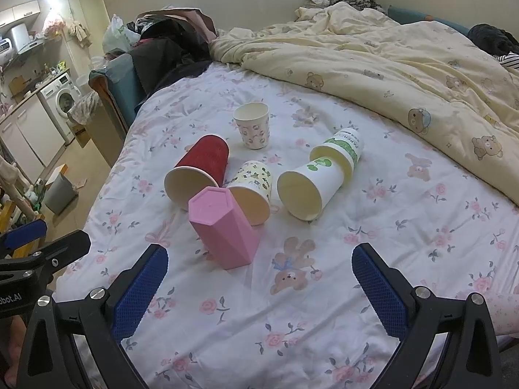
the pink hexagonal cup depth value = 0.215 metres
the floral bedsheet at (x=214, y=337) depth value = 0.196 metres
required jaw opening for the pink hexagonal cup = 0.054 metres
